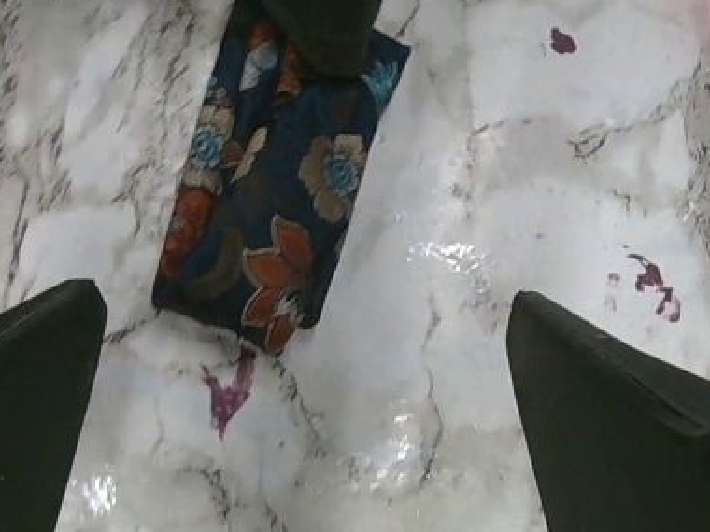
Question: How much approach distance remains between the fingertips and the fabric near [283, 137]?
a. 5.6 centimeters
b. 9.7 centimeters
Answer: a

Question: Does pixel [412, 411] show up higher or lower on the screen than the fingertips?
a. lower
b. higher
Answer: a

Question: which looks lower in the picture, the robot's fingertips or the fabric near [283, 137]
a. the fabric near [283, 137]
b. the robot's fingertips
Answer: b

